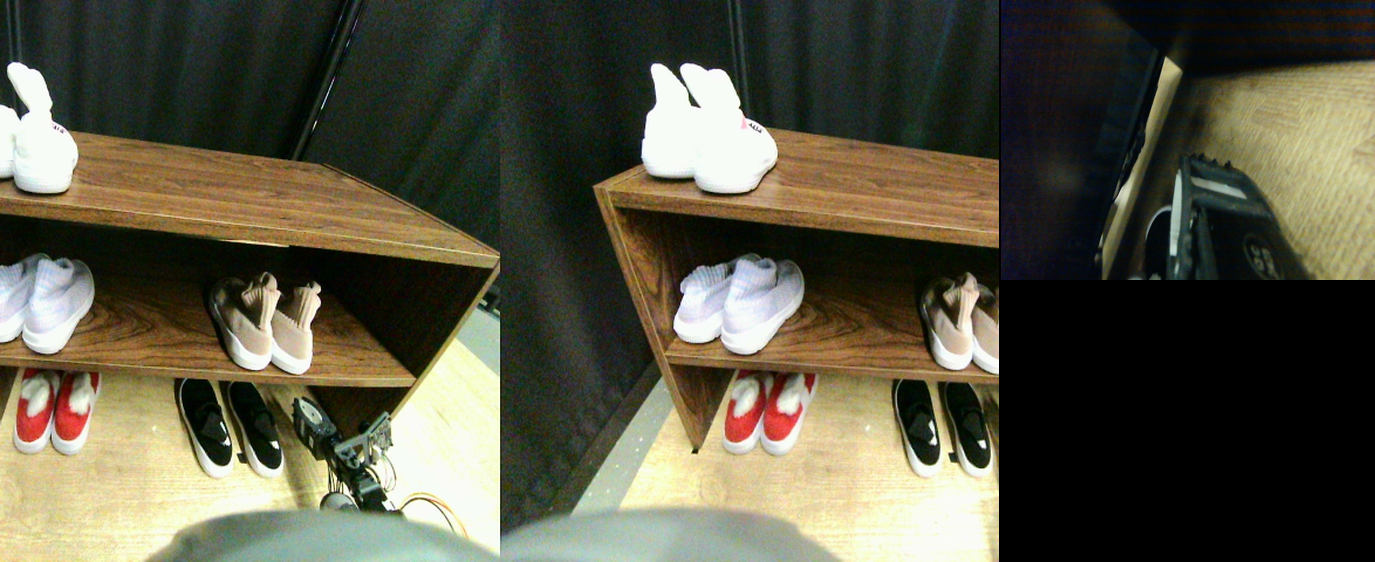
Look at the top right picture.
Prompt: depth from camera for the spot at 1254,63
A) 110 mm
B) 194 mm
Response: A

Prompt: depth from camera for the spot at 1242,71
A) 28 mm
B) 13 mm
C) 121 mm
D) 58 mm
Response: C

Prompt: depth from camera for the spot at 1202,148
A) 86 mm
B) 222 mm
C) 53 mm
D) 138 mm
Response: D

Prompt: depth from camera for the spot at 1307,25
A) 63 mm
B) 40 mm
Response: A

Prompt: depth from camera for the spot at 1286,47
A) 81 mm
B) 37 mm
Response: A

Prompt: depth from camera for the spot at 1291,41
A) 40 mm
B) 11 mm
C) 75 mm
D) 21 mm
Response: C

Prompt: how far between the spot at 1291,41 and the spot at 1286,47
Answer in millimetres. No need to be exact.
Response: 6 mm

